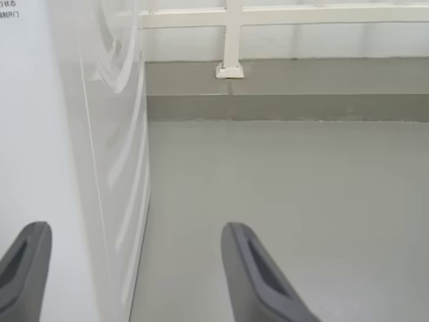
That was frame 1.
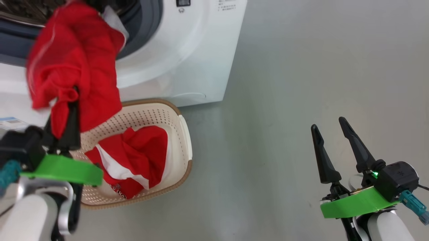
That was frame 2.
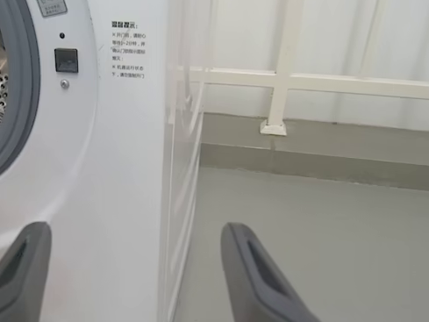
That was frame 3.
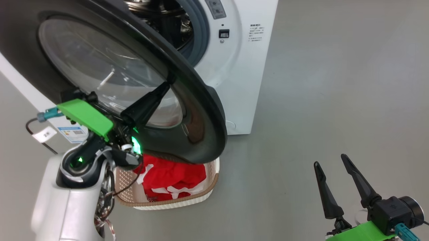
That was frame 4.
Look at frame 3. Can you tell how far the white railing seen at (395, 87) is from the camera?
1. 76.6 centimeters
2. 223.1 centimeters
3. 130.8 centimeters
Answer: 3. 130.8 centimeters
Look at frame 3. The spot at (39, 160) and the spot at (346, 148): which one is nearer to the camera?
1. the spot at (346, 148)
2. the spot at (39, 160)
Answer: 2. the spot at (39, 160)
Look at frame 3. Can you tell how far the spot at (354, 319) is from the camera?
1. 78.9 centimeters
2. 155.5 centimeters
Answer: 1. 78.9 centimeters
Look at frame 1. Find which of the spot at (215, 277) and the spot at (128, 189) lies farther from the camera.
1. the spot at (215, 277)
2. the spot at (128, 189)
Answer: 1. the spot at (215, 277)
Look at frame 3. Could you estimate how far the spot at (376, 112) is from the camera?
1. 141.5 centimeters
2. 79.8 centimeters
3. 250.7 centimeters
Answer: 1. 141.5 centimeters
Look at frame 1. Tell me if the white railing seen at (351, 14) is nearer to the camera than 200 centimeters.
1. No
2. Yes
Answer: 2. Yes
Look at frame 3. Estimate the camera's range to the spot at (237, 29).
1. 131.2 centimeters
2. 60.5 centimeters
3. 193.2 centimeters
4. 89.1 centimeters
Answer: 1. 131.2 centimeters
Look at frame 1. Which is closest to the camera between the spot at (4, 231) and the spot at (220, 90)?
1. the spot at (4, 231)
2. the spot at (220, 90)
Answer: 1. the spot at (4, 231)
